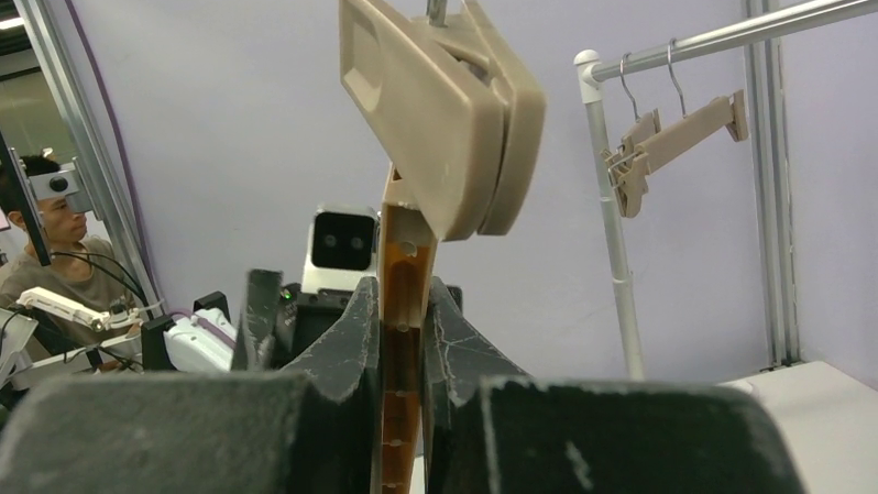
tool tip to the bar at (849, 3) along axis (mm):
219
the tan clip at (445, 91) fingertip range (mm):
84
the bar at (849, 3) lateral position vs fingertips (mm; use signs: + is right):
280
